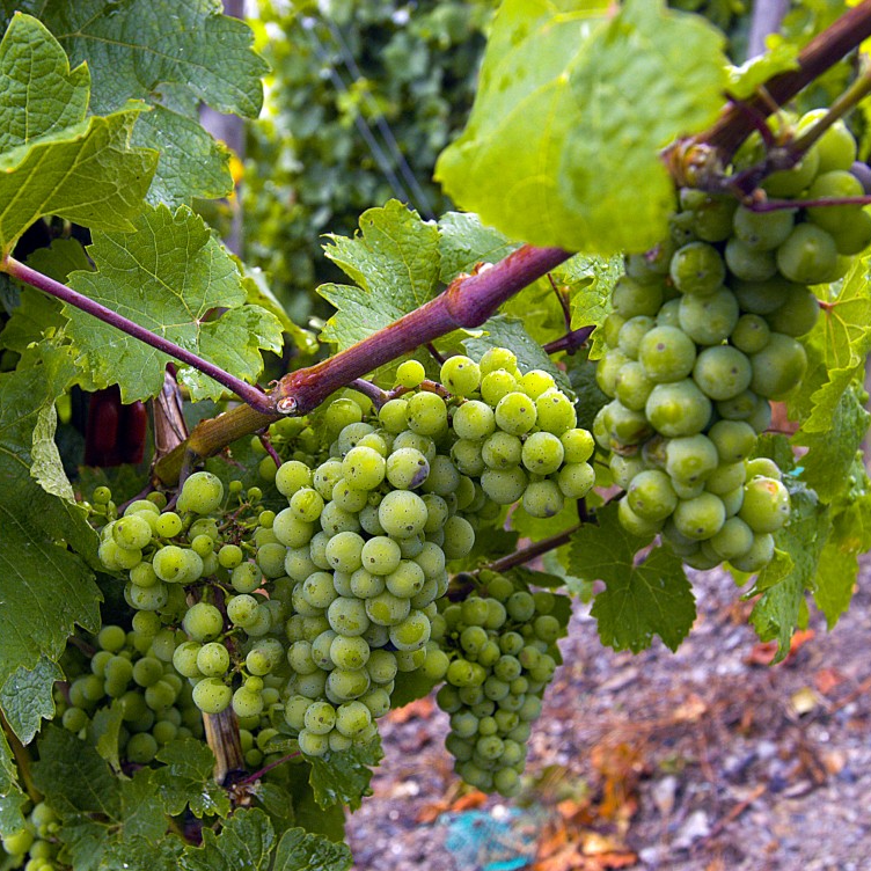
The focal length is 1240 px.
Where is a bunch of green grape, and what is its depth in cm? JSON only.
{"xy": [723, 355], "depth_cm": 37.0}
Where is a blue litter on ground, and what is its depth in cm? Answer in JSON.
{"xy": [492, 839], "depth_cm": 157.7}
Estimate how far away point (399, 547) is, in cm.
45.2
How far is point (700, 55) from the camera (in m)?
0.32
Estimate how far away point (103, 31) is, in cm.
58.1
